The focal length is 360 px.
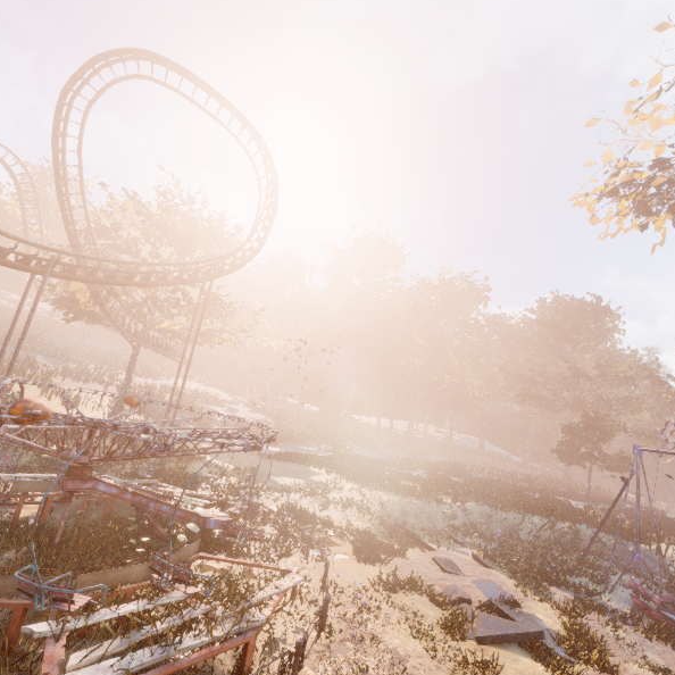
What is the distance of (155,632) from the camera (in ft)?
20.9

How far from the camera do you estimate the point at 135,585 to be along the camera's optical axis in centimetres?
770

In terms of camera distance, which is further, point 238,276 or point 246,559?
point 238,276

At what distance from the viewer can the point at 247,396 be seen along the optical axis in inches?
2445

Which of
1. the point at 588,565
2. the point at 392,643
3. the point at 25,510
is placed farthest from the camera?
the point at 588,565

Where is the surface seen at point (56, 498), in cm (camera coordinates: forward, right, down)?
(1505, -1151, 657)

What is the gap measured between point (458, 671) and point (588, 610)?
811 centimetres

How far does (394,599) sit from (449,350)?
6451cm

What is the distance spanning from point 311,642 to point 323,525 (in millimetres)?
7894

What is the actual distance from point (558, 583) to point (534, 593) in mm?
2182

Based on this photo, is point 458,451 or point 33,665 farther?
point 458,451

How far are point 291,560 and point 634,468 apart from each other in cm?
1569

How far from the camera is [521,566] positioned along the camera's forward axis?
16025mm

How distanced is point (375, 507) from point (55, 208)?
76825 millimetres

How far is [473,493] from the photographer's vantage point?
1055 inches

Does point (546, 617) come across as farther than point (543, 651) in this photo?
Yes

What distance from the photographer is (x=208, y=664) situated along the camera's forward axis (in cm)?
703

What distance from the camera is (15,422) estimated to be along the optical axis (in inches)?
243

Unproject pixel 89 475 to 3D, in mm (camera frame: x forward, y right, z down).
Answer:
(9806, -6633, 3682)

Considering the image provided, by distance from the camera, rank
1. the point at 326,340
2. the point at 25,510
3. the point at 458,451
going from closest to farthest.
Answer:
1. the point at 25,510
2. the point at 326,340
3. the point at 458,451

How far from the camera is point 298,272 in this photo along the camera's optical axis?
67.4 meters

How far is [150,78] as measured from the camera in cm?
2227

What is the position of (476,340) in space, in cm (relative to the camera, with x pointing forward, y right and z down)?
(7655, 2927, 56)
